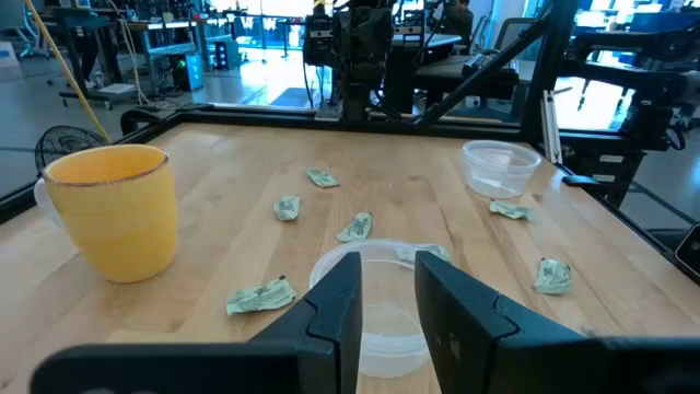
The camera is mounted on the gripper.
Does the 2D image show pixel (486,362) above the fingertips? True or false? False
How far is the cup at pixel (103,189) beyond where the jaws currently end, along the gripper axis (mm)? 144
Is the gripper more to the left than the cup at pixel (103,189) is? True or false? False
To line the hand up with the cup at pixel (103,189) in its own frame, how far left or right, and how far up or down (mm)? 191 left, 24 down
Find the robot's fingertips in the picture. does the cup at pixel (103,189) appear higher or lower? Higher
